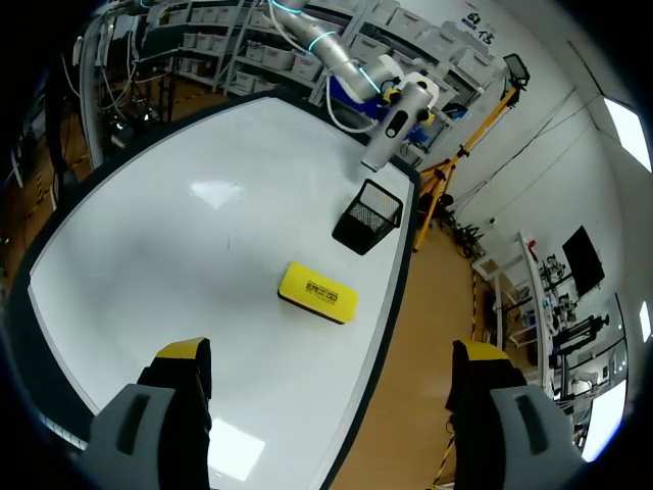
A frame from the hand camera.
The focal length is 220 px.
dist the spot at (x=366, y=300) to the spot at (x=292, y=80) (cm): 225.3
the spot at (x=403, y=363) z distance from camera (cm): 118.1
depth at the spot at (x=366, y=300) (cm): 34.3
